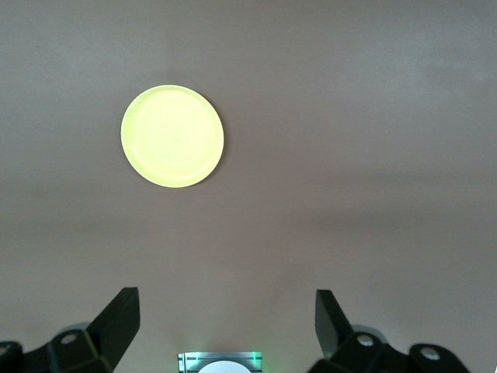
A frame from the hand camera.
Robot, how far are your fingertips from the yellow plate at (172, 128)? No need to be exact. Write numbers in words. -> Forty-five centimetres.
